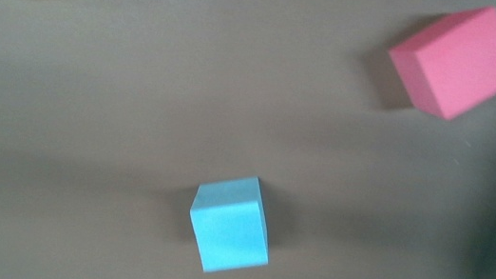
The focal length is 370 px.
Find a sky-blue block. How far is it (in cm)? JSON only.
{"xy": [227, 212], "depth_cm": 30.7}
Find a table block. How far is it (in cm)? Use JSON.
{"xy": [453, 65], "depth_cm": 27.0}
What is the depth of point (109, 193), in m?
0.37
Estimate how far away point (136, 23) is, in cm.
32.0
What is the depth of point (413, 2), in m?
0.31
